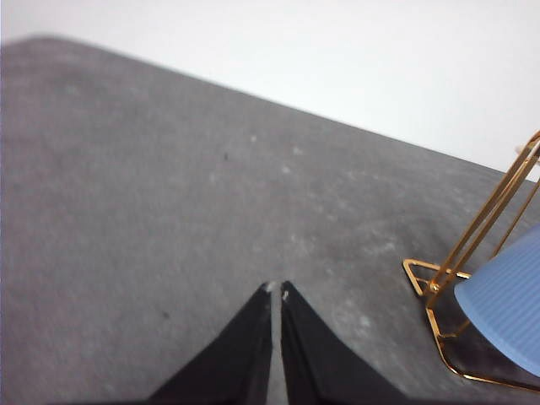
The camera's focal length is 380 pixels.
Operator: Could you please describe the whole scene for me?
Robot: A mostly bare, dark grey speckled surface stretches out in front of a plain white background. At the right edge, a pale blue ribbed object sits partly out of view beside a gold-coloured wire frame. The dark tips of the gripper reach in from the bottom.
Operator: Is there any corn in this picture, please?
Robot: No, there isn't.
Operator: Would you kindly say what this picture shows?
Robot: It shows a gripper's dark fingers over a grey speckled surface, with a gold-coloured wire frame and a pale blue ribbed object partly visible at the right.
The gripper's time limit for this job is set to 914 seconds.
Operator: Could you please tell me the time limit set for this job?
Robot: The time limit is 914 seconds.
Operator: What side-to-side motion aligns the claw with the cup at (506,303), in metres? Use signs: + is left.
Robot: -0.149
